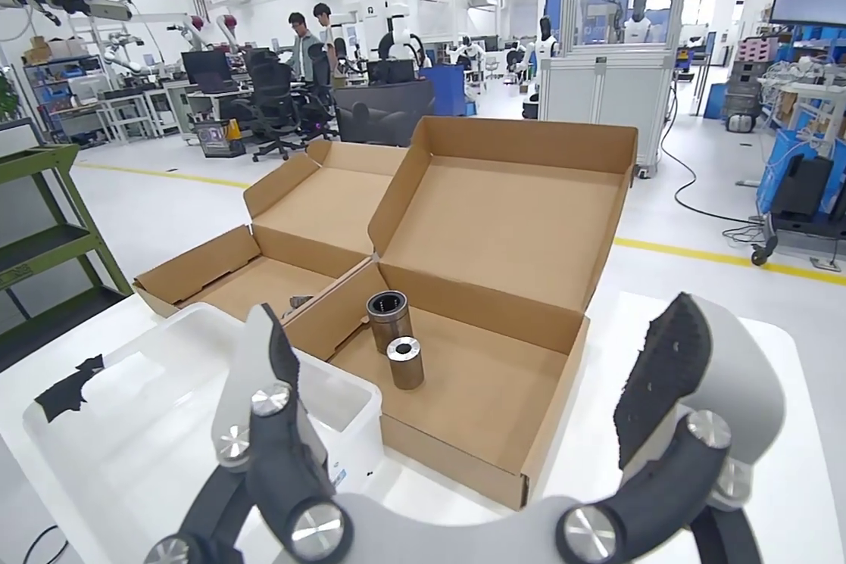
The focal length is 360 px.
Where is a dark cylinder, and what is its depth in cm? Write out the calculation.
Location: (389, 306)
Edges: (371, 326), (409, 316)
Size in pixels = √((409 − 371)² + (326 − 316)²) = 39 px
Real size ≈ 4.8 cm
Depth = focal length × real size ÷ size in pixels = 360 × 4.8 ÷ 39 = 44.3 cm
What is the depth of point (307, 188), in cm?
73.7
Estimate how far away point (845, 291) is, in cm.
146.1
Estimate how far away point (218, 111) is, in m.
3.330
